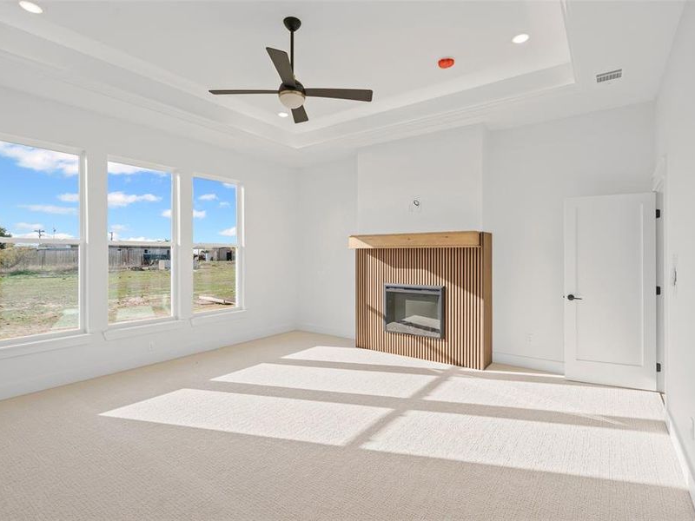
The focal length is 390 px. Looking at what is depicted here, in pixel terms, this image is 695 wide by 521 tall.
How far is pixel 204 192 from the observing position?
5.63 meters

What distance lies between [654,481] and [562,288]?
2340mm

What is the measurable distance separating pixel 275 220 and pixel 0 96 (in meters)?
3.59

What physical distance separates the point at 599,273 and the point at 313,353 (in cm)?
350

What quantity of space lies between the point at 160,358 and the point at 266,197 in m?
2.86

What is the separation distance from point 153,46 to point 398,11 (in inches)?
86.0

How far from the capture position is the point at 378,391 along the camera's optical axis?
12.5 feet

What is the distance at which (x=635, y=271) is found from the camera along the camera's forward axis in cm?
372

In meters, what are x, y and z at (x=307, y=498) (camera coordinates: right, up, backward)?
(-0.22, -1.32, -2.16)

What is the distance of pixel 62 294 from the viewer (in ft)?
13.9

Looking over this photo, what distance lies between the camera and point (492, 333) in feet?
15.5

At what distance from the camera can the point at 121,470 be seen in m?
2.47

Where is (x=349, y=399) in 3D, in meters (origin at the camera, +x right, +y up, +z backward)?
(0.02, -1.29, -3.58)

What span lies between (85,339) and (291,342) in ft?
8.51

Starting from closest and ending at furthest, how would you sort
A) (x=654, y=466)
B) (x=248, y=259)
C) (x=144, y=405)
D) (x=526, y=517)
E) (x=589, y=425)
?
1. (x=526, y=517)
2. (x=654, y=466)
3. (x=589, y=425)
4. (x=144, y=405)
5. (x=248, y=259)

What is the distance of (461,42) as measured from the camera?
3.33 metres

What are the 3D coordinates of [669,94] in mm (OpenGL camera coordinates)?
(2466, 1273, -2887)

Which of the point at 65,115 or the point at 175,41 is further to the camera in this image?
the point at 65,115

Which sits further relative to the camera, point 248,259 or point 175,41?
point 248,259

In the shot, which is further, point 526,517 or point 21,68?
point 21,68

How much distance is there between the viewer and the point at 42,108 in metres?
3.94

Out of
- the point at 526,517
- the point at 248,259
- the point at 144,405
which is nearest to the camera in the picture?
the point at 526,517

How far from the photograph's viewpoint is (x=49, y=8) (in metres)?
3.01
